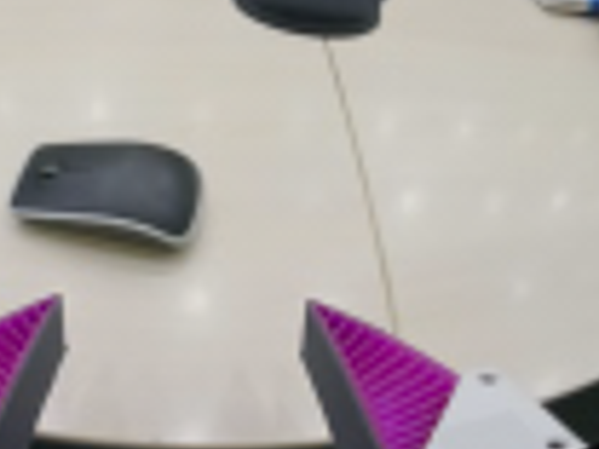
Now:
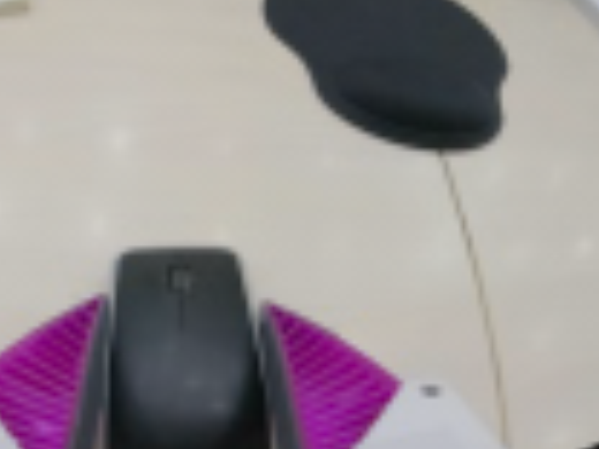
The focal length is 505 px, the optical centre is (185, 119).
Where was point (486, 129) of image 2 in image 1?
[364, 23]
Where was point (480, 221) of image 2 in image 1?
[352, 79]
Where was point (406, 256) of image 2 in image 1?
[291, 95]
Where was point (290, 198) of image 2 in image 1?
[212, 63]
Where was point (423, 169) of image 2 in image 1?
[310, 52]
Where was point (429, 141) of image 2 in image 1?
[315, 29]
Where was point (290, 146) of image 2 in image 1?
[214, 35]
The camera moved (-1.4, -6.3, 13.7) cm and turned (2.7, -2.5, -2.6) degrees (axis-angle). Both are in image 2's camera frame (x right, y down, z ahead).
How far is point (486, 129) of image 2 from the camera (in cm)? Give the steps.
Match in image 1: (364, 23)
Lens distortion: too large to triangulate
Depth by eye ≈ 28.8 cm
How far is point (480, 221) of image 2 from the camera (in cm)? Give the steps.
Match in image 1: (352, 79)
Lens distortion: too large to triangulate
Depth by eye ≈ 24.0 cm
